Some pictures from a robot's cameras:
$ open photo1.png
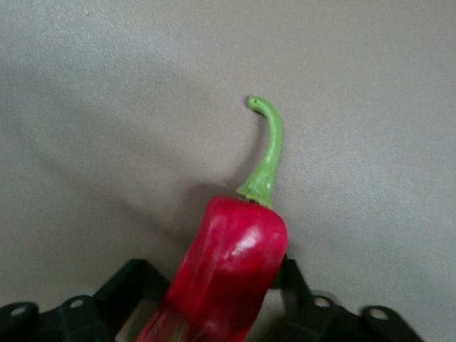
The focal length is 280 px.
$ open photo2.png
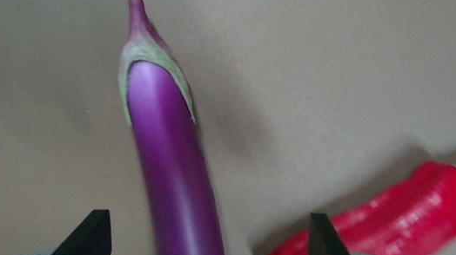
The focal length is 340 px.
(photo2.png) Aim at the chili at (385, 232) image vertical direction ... down
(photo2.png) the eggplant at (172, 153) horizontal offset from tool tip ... 21 mm to the left
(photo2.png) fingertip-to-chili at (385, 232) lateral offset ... 97 mm to the right
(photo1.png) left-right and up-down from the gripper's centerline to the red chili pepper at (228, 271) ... 10 mm to the right, 29 mm up
